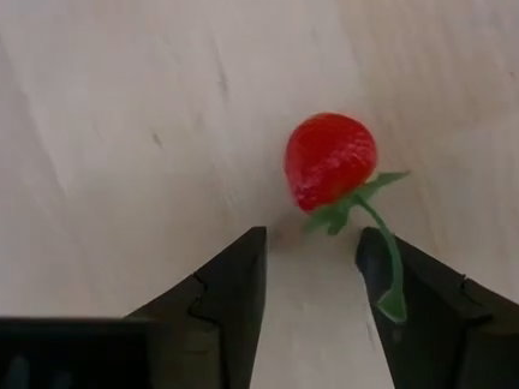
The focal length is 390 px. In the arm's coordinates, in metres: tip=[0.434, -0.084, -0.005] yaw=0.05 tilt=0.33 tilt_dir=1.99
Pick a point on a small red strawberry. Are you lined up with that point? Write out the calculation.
Small red strawberry: pixel (332, 155)
Spot straight below the gripper: (319, 244)
Gap right in the image ≈ 0.003 m
Gap up in the image ≈ 0.025 m
Image right, in the arm's axes = (cos(yaw), sin(yaw)) = (cos(0.05), sin(0.05)) = (0.999, 0.050)
Image up, in the arm's axes = (-sin(yaw), cos(yaw)) = (-0.050, 0.999)
Move = gap right × image right + gap up × image up = 0.003 × (0.999, 0.050) + 0.025 × (-0.050, 0.999) = (0.002, 0.025) m
Goal = tip + move = (0.434, -0.084) + (0.002, 0.025) = (0.436, -0.059) m
Distance to move = √(0.002² + 0.025²) = 0.025 m
Lined up (within 0.02 m)? 0.025 ≥ 0.02, so no
